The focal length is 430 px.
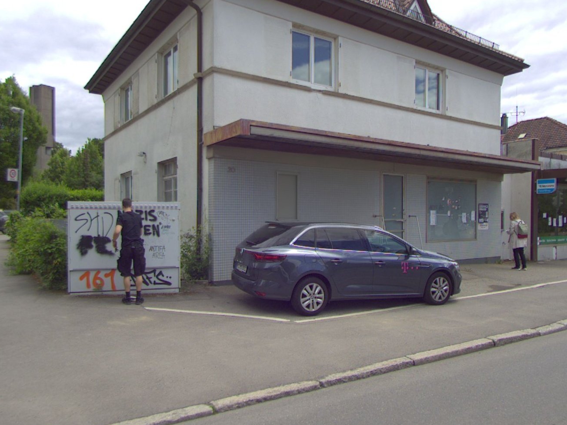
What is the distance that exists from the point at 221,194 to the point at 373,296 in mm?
3673

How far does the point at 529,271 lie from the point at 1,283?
13532 mm

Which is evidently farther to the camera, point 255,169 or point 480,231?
point 480,231

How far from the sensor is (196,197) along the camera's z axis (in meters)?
9.34

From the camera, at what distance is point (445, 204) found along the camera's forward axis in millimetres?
13639

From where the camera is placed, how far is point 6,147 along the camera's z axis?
30.2 m

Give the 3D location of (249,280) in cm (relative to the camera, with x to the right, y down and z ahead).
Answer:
(-56, 106, 693)

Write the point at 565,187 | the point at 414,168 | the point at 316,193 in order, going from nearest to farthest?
1. the point at 316,193
2. the point at 414,168
3. the point at 565,187

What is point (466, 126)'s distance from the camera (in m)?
14.4

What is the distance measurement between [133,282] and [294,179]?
15.0 feet

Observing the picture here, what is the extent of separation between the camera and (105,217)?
7627 mm

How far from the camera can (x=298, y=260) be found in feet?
22.6

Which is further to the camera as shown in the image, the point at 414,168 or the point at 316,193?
the point at 414,168

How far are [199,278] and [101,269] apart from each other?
2.11m

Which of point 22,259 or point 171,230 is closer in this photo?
point 171,230

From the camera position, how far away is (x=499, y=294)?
924 centimetres

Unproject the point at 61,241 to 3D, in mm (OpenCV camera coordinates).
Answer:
(-4288, 541, 8027)

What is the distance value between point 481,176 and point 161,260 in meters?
11.4

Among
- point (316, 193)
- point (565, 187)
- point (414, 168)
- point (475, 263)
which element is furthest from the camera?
point (565, 187)

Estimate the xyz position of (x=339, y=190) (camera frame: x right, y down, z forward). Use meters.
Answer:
(1.41, -0.52, 11.12)

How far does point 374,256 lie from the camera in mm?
7608

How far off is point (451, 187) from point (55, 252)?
11397mm

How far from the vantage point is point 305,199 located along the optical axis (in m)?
10.4
